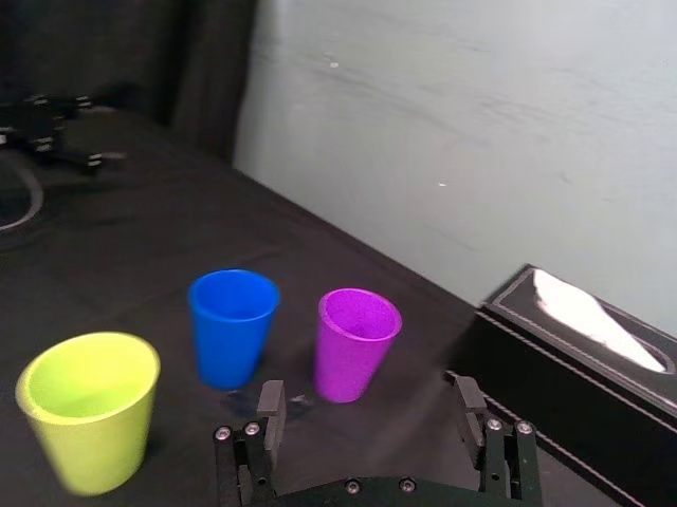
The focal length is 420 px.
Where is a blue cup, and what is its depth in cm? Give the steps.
Location: (234, 303)
Edge pixels: (234, 269), (234, 388)
Apparent span = 388 - 269 = 119 px
Actual span ~ 9.5 cm
Depth = focal length * actual span / apparent span = 420 * 9.5 / 119 = 33.5 cm
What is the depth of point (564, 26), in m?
0.596
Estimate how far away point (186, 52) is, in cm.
87.3
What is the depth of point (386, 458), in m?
0.315
